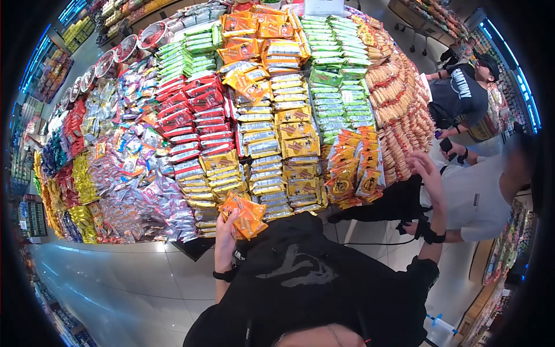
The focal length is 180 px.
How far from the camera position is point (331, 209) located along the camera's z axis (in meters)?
1.567

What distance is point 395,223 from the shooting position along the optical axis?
62.45 inches

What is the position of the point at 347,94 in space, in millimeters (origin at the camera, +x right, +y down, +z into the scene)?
(312, -342, 670)

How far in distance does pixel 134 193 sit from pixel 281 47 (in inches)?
33.38

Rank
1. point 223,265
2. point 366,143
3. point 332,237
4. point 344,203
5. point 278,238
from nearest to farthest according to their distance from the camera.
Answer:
point 223,265
point 278,238
point 366,143
point 344,203
point 332,237

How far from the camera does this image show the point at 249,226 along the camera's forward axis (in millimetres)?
483

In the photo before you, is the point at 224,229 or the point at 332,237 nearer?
the point at 224,229

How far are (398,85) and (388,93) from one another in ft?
0.415

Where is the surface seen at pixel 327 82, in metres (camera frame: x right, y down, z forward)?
(0.216, -0.373, 0.637)

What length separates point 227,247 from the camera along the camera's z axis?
458mm

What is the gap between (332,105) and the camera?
2.213ft

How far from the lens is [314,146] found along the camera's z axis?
0.646 m

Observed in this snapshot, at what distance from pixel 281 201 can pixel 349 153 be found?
1.121 feet

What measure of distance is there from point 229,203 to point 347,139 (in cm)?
47.1

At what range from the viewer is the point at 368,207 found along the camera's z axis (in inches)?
54.24

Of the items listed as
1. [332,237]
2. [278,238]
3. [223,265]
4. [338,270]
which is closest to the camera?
[338,270]

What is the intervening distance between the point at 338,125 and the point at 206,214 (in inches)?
26.28

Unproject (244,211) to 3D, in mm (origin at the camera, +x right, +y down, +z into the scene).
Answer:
(-85, 108, 484)

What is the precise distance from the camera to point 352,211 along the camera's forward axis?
1.507 m

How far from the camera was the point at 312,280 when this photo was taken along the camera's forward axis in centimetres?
27.1

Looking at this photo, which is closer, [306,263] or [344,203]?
[306,263]

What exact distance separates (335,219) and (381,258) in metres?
0.825

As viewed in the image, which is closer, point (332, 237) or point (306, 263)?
point (306, 263)
